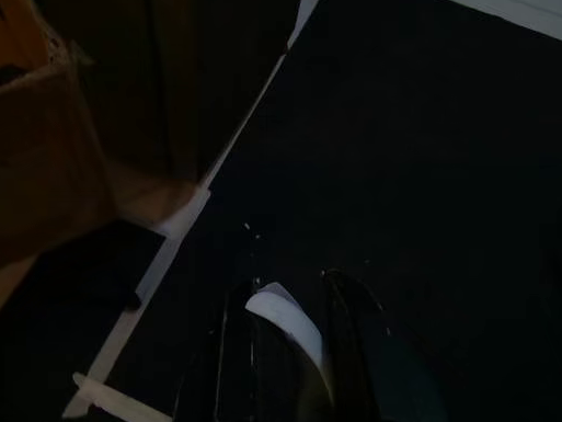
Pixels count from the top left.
Quick one: depth of point x=370, y=340?
A. 1 centimetre
B. 8 centimetres
C. 2 centimetres
D. 4 centimetres
-> B. 8 centimetres
Estimate the real-world distance between point x=491, y=181 and point x=385, y=266.
A. 60 centimetres
B. 18 centimetres
C. 32 centimetres
D. 9 centimetres
-> C. 32 centimetres
I want the one farther from the camera, point x=385, y=266 or point x=306, y=68.
A. point x=306, y=68
B. point x=385, y=266
-> A. point x=306, y=68
What is the Euclidean distance between point x=141, y=190 and point x=72, y=232?
A. 46 centimetres
B. 24 centimetres
-> A. 46 centimetres
